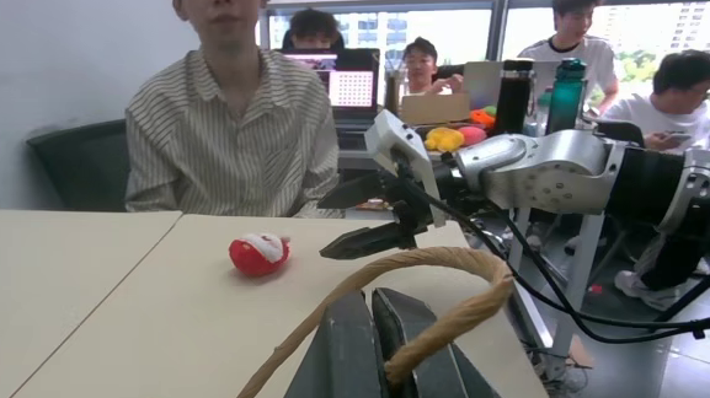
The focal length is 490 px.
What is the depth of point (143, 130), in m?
0.859
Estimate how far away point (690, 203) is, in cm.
34.1
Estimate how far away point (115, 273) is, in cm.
54.2
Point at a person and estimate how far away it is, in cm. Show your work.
Pixel: (235, 124)
Edge pixels: (134, 95), (326, 95)
Span in pixels = 326 − 134 = 192 px
Actual span ≈ 35.0 cm
Distance = focal length × actual span ÷ span in pixels = 490 × 35.0 ÷ 192 = 89.3 cm
